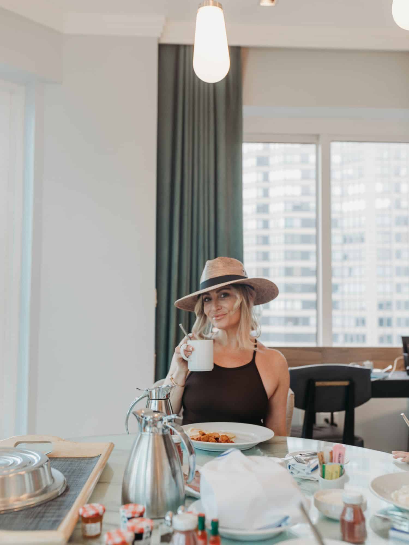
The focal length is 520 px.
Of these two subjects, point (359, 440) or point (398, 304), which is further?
point (398, 304)

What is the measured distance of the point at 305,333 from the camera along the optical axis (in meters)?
3.40

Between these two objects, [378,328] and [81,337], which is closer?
[81,337]

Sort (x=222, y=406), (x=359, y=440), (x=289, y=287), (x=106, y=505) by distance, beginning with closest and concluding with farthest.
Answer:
(x=106, y=505)
(x=222, y=406)
(x=359, y=440)
(x=289, y=287)

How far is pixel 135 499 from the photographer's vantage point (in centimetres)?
89

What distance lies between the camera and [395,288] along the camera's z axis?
11.4 ft

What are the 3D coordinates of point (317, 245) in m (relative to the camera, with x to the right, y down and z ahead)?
(0.75, -0.18, 3.46)

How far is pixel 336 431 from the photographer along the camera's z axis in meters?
2.76

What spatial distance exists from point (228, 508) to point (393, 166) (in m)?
3.18

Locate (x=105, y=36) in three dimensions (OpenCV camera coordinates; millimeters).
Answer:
(-567, -1349, 2973)

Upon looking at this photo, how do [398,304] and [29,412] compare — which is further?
[398,304]

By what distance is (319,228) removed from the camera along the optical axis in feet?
11.3

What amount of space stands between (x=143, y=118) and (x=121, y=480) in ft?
7.53

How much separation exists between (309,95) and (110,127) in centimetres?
127

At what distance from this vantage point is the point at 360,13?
2904 millimetres

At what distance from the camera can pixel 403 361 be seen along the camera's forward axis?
327cm

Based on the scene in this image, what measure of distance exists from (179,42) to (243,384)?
2.13m

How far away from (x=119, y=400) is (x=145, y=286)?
639mm

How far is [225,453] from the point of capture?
93 centimetres

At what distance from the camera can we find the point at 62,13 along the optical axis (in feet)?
9.46

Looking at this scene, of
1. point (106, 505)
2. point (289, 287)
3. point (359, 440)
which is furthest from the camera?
point (289, 287)

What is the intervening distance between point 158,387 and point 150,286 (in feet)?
5.86

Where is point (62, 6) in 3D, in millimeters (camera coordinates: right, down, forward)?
(-772, -1449, 2826)
